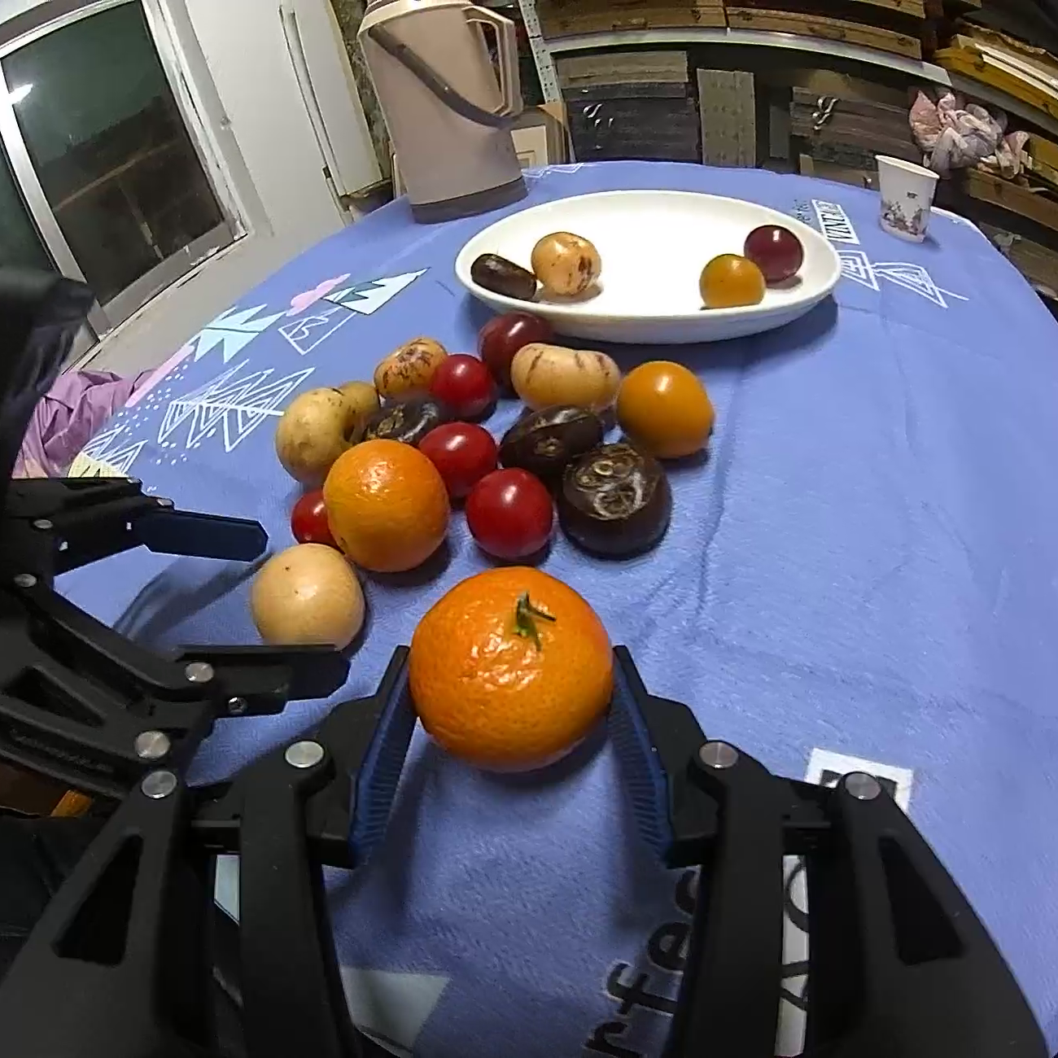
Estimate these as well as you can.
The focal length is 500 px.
Input: If the photo is trimmed a little at a time from the bottom, which of the dark brown chestnut-like fruit at column 614, row 497 or the speckled orange fruit at column 509, row 662 gets cut off first?
Output: the speckled orange fruit
Input: If you spun the picture half a turn, which of the dark brown chestnut-like fruit at column 614, row 497 or the speckled orange fruit at column 509, row 662 would sit higher in the frame?
Output: the speckled orange fruit
